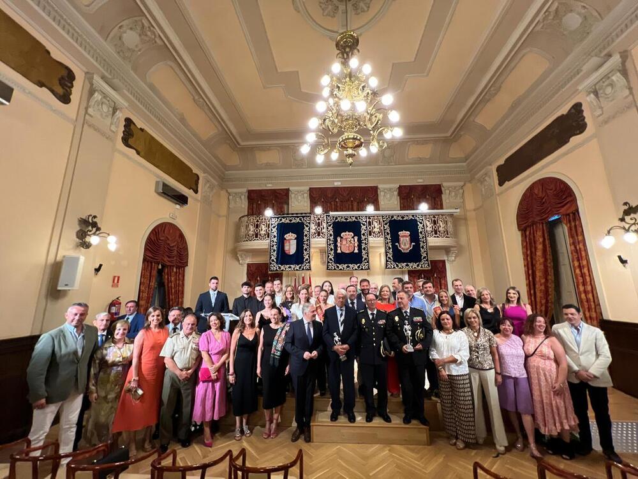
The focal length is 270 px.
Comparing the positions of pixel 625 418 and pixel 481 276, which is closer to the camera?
pixel 625 418

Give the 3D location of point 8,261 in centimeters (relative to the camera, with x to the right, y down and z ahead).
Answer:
(-347, 25, 298)

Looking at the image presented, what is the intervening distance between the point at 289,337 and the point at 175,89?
18.3 feet

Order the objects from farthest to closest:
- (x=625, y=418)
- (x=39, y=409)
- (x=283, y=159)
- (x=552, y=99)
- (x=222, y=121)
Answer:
(x=283, y=159)
(x=222, y=121)
(x=552, y=99)
(x=625, y=418)
(x=39, y=409)

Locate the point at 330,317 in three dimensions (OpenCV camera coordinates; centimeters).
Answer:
(13, 93, 319)

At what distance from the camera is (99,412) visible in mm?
2666

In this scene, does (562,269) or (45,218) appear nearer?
(45,218)

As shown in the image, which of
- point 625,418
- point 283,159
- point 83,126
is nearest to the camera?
point 625,418

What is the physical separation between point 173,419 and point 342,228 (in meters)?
5.67

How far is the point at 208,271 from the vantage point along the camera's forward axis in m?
7.75

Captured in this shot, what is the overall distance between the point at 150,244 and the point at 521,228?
7891 millimetres

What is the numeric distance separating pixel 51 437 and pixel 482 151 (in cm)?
970

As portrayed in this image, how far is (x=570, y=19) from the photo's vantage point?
4145 millimetres

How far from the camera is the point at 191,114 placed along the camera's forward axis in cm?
625

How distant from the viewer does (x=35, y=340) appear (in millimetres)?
3145

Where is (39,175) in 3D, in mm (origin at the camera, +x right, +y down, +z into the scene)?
(-3470, -787, 3307)

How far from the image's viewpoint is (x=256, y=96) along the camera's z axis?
6.23 meters

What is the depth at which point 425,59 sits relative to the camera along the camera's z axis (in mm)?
5301

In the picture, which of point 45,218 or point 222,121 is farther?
point 222,121

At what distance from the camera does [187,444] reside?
112 inches

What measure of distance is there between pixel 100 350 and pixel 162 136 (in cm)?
478

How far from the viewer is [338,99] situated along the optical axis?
3633 millimetres

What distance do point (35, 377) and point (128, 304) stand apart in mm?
1603
